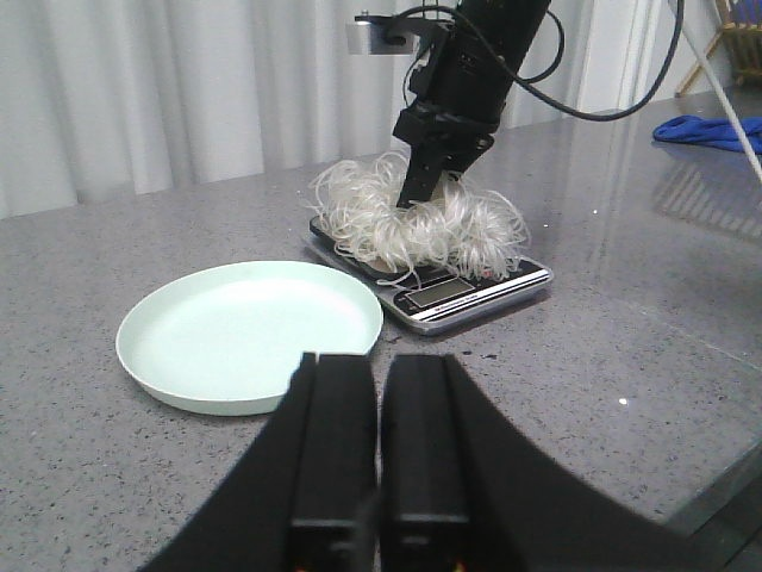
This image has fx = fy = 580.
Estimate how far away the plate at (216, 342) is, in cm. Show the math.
True size ~ 17.6 cm
Edges: (120, 356), (381, 319)
Size in the image = sqrt((381 - 120)**2 + (356 - 319)**2) = 264 px
Distance from the camera = focal length * true size / size in the image = 580 * 17.6 / 264 = 38.7 cm
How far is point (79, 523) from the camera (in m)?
0.29
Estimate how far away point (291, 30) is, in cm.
78.2
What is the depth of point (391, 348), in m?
0.42
